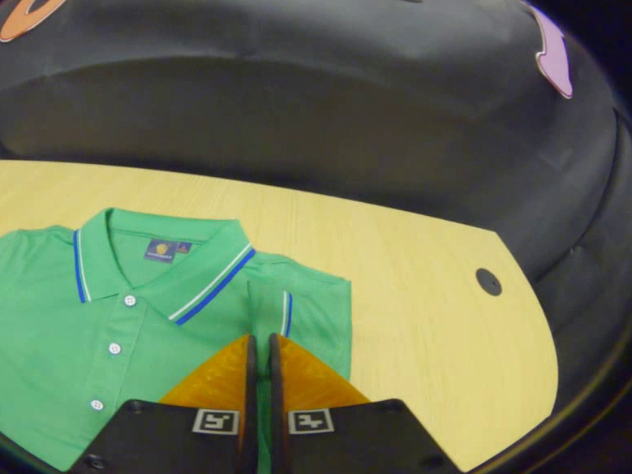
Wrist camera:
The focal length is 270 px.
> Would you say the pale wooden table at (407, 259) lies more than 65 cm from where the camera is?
no
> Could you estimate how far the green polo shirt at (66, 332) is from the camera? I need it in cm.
Close to 10.8 cm.
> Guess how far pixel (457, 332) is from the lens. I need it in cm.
The camera is 23.1 cm from pixel (457, 332).
